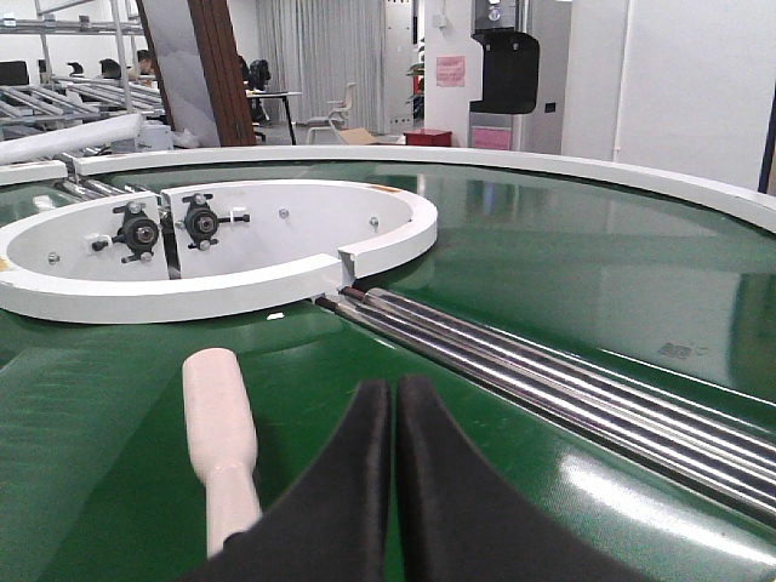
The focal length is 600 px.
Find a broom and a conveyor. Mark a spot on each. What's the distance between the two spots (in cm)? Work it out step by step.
Broom: pixel (220, 443), depth ≈ 35.3 cm
Conveyor: pixel (582, 255), depth ≈ 82.7 cm
Offset across the image ≈ 38.6 cm
Depth offset = 82.7 - 35.3 = 47.4 cm
Distance = √(offset across the image² + depth offset²) = √(38.6² + 47.4²) = 61.1 cm
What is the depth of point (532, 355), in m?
0.55
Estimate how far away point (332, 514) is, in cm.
7.6
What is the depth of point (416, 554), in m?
0.07
